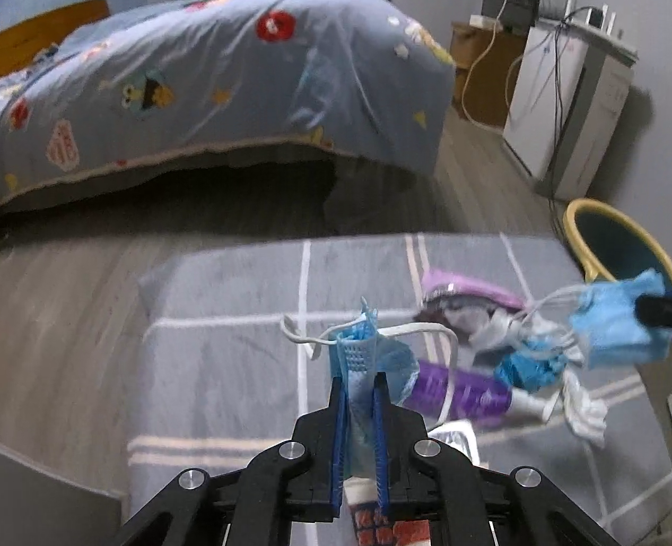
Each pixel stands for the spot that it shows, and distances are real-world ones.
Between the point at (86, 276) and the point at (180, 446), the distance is 68 cm.
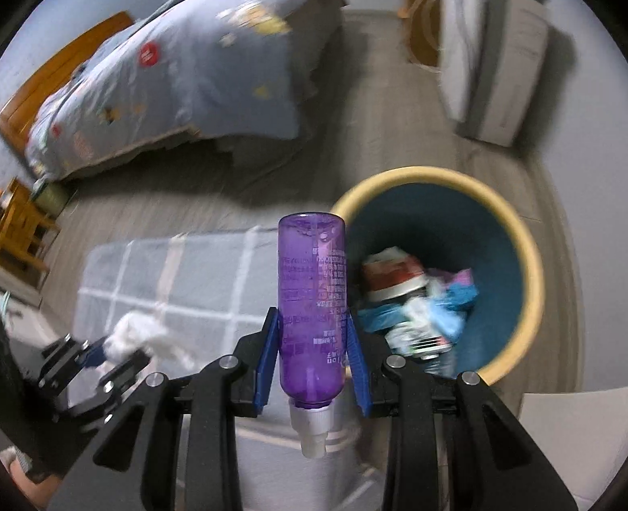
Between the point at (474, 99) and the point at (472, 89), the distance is 4 cm.
